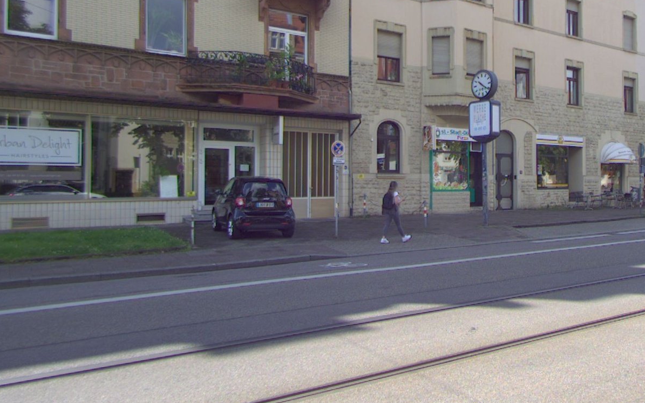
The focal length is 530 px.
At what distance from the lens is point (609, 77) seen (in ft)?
89.2

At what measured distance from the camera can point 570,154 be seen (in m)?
26.6

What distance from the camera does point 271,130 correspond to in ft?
60.6

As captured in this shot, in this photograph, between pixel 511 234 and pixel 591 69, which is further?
pixel 591 69

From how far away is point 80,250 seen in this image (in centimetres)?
1108

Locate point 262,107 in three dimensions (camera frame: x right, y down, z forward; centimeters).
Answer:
(-191, -296, 1758)

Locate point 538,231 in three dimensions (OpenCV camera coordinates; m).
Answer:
(6.80, 0.93, 16.03)

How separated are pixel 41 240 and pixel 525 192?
1983cm

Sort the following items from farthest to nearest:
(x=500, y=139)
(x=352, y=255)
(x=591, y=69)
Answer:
(x=591, y=69) > (x=500, y=139) > (x=352, y=255)

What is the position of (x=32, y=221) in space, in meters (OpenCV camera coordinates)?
(-7.73, 0.47, 15.74)

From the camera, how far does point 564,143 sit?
26.8 meters

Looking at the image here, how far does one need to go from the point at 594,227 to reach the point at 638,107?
15.6m

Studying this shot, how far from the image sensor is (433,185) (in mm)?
21669

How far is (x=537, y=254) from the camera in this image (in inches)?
420

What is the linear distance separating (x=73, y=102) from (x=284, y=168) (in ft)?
21.8

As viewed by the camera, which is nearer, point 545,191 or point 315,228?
point 315,228

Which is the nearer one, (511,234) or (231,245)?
(231,245)

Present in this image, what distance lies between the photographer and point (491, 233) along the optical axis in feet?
50.2

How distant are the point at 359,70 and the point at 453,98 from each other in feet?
13.2

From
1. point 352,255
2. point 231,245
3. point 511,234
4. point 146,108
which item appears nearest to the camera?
point 352,255

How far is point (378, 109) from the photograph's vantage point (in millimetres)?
20491

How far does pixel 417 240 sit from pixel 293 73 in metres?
7.54

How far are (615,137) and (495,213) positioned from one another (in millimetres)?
12742
